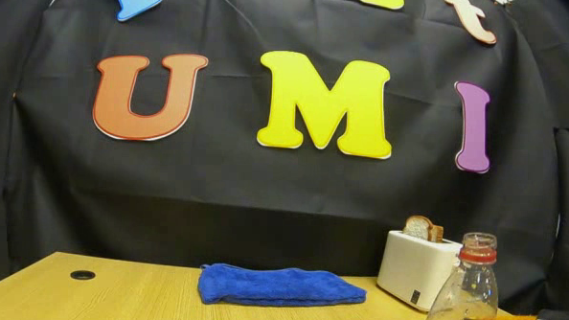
From where this photo was taken, how far away is the point at x=4, y=194 in cm? No need to be exact. About 57 cm.
Is the point at x=219, y=67 less than 160 cm away from where the picture was taken? Reply YES or NO. YES.
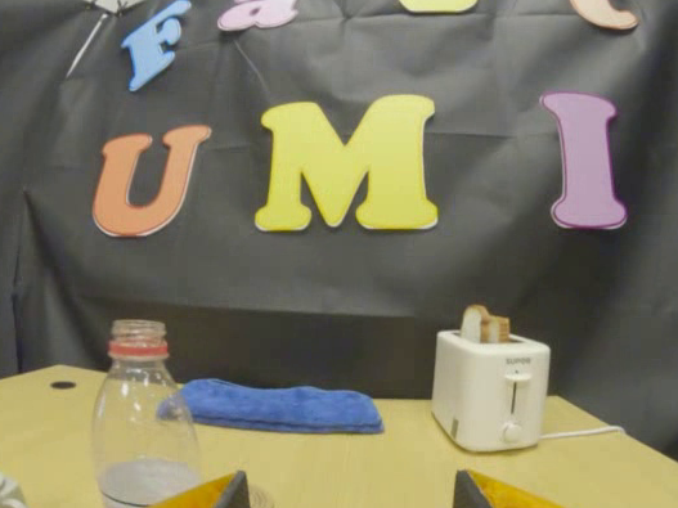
From where this photo was taken, how far away is the point at x=99, y=125 in cm? No need to be exact. About 99 cm.
Is the point at x=135, y=18 less than 50 cm away from where the picture was taken? Reply YES or NO. NO.
